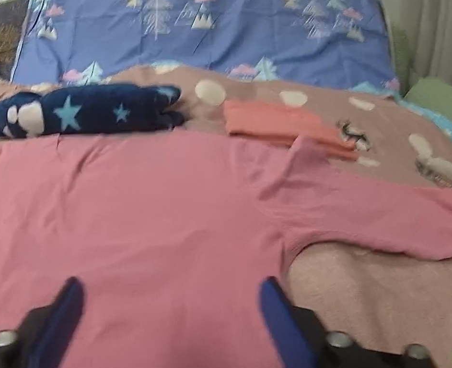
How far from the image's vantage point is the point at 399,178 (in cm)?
37.4

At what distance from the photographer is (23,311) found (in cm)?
16.0

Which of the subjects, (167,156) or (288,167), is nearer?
(288,167)

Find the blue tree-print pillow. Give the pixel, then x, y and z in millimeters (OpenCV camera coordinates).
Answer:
(209,23), at (-37, -573, 946)

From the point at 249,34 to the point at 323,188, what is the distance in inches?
33.53

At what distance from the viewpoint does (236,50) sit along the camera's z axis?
0.967 metres

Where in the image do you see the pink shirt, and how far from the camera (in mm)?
(99, 235), 235 mm

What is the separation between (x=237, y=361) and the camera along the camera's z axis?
0.161m

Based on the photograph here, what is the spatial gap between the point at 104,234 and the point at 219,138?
0.668ft

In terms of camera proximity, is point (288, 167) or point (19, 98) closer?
point (288, 167)

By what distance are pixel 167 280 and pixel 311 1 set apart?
117.1cm

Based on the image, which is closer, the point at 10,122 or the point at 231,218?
the point at 231,218

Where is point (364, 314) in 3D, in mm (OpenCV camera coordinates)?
(108, 92, 186)

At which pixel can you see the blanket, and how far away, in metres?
(410,307), 0.191 metres

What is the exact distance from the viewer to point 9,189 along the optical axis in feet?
0.893

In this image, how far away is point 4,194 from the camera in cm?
26.3

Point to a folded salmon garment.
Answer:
[286,124]

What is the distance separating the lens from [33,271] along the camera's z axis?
192mm

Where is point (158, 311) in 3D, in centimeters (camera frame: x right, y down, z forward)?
(-4.4, 8.7, 18.5)

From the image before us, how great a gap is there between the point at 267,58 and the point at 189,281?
0.944 m

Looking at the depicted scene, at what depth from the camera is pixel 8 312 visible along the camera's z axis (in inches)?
6.16
